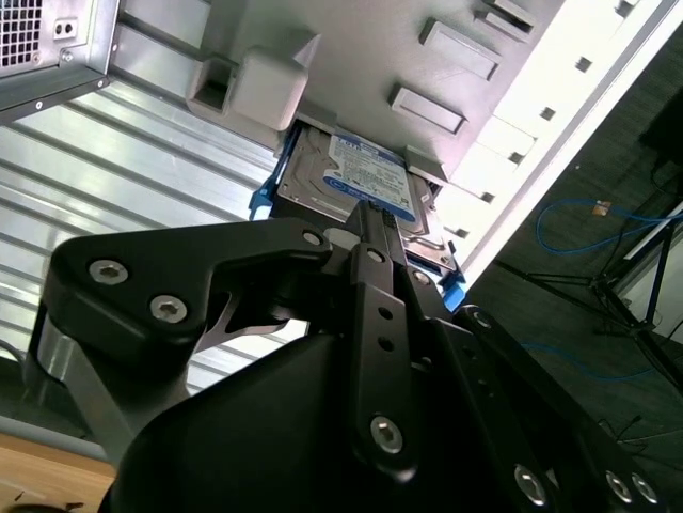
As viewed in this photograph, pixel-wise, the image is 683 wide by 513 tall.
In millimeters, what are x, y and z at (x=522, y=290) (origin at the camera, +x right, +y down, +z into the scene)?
(603, 120, 1396)

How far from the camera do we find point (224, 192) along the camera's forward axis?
1.219 ft

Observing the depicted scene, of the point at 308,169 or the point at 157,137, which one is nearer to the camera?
the point at 308,169

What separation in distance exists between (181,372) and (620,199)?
1.44m

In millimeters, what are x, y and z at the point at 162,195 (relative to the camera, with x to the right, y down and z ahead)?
(-159, -53, 375)

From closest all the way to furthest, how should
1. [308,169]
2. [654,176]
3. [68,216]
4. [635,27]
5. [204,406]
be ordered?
[204,406] < [308,169] < [635,27] < [68,216] < [654,176]

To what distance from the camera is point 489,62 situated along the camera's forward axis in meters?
0.29

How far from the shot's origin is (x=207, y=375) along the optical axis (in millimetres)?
494

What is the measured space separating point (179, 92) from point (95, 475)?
0.81 m

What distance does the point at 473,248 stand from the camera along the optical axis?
39.3 cm

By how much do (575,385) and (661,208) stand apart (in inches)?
29.42

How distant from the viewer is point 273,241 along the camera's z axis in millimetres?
106

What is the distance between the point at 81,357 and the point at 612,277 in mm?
1485

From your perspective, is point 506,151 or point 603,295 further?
point 603,295

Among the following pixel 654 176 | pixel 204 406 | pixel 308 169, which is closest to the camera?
pixel 204 406

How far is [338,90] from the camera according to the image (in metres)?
0.32

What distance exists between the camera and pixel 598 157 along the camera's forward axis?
3.818 feet

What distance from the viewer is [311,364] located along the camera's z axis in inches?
3.18

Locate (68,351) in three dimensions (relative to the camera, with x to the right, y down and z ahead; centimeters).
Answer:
(-4.8, 1.7, 7.4)

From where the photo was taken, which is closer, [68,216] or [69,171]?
[69,171]

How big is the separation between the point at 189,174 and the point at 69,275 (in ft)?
1.03

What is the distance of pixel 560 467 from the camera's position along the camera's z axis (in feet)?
0.29

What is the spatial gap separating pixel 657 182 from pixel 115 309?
1484 millimetres
